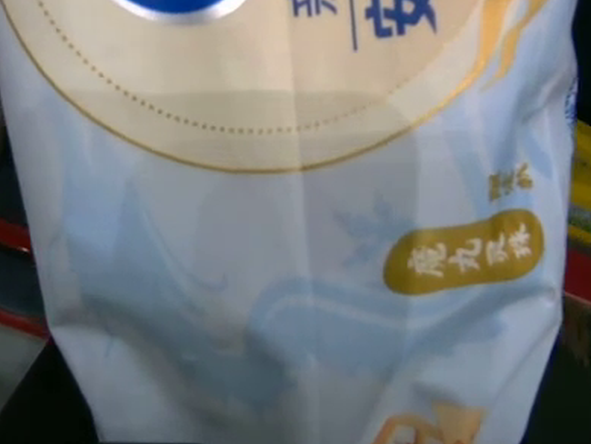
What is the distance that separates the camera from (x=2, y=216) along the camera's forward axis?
2.213 ft

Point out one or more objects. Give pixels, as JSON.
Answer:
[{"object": "pale pouch", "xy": [295, 245]}]

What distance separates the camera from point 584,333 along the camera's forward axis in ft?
2.962

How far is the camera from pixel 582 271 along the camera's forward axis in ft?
1.441

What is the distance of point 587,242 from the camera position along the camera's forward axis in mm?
430
